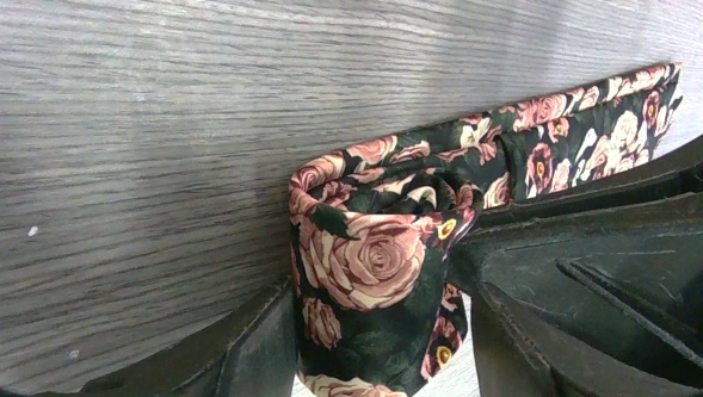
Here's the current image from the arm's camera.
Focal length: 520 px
The spot at [594, 379] further away than the spot at [506, 270]?
A) No B) Yes
Answer:
A
The spot at [7, 159] is how far from the camera?
A) 94 mm B) 199 mm
Answer:
A
Give the 3D distance separating the spot at [563, 2] and the spot at [528, 88].
A) 6 mm B) 12 mm C) 38 mm D) 21 mm
Answer:
C
How far is the spot at [216, 143] from me, looking through this camera?
A) 121 mm B) 65 mm
Answer:
A
The spot at [528, 88] is how far from the camera?
A) 212 mm B) 119 mm
Answer:
A
How much distance separates the camera from the spot at [563, 2]?
A) 430 mm B) 210 mm
Answer:
B
